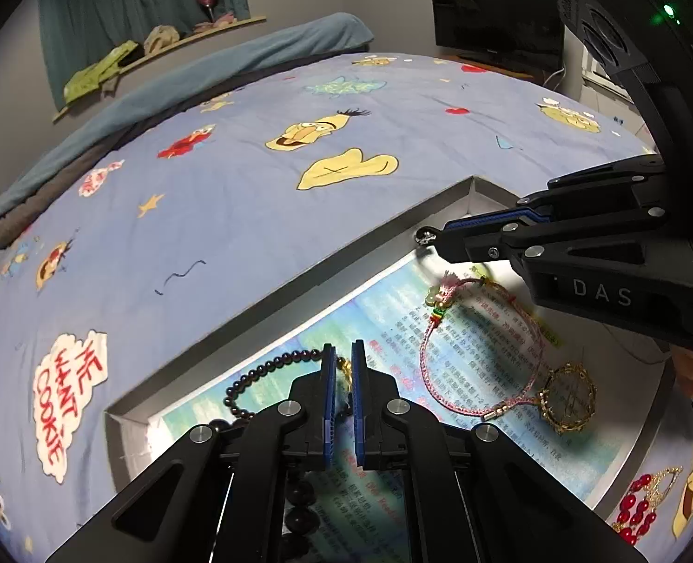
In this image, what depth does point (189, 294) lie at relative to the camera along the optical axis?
198mm

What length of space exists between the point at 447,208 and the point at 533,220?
0.271 ft

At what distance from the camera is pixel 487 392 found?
12.6cm

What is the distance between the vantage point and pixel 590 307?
61 mm

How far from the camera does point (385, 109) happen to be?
37.3 centimetres

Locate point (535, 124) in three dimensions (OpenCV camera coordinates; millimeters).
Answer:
(279, -231, 308)

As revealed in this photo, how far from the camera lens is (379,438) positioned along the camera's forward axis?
6.5 cm

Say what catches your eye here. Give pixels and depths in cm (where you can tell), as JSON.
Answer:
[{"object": "small-bead bracelet", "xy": [271, 365]}, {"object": "pink woven bracelet", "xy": [480, 342]}, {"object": "shallow grey tray", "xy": [261, 309], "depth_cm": 14.6}]

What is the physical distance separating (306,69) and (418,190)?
761mm

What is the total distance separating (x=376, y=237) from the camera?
0.535 ft

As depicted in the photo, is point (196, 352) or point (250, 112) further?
point (250, 112)

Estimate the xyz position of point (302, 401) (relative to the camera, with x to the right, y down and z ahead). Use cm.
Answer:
(-1.3, 3.7, 8.2)

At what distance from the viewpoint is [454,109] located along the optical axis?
1.151 feet

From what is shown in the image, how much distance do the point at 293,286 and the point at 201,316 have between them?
85mm

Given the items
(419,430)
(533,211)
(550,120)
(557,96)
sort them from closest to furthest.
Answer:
(419,430) < (533,211) < (550,120) < (557,96)

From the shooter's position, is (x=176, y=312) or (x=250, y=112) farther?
(x=250, y=112)

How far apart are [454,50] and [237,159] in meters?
1.515

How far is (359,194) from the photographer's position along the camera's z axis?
238mm
